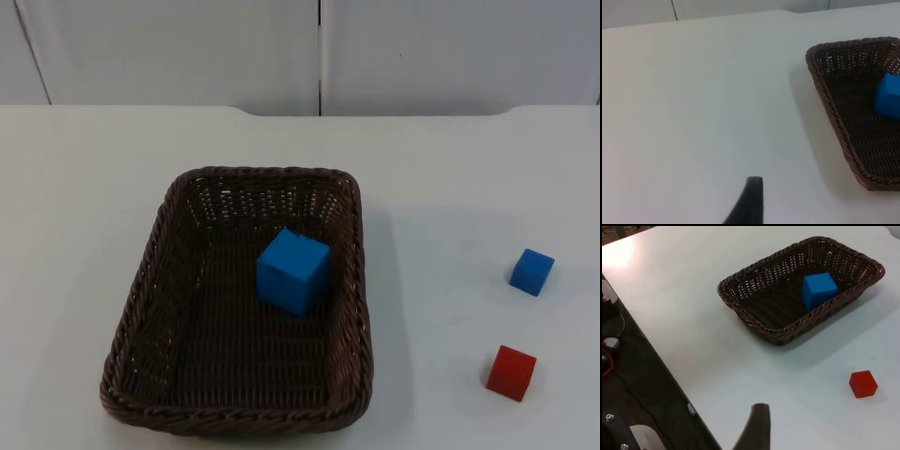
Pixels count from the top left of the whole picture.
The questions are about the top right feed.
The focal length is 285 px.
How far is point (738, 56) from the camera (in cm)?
63.2
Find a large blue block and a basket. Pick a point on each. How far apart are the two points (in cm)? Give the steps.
Large blue block: at (888, 95), depth ≈ 45.7 cm
Basket: at (835, 117), depth ≈ 42.3 cm
Offset in the image plane ≈ 10.0 cm
Depth offset = 45.7 - 42.3 = 3.4 cm
Straight-line distance = √(offset in the image plane² + depth offset²) = √(10.0² + 3.4²) = 10.6 cm
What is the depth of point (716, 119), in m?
0.515
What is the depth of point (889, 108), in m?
0.474
